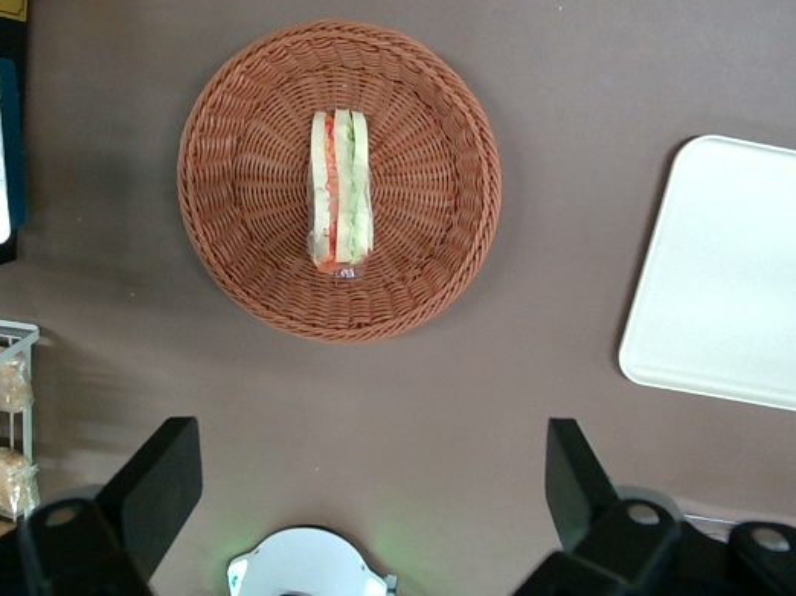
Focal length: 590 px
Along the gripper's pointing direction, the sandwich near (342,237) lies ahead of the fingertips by 324 millimeters.
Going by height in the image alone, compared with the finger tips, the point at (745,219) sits higher.
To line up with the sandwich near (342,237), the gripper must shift left.
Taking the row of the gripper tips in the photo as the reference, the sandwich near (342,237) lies above it.
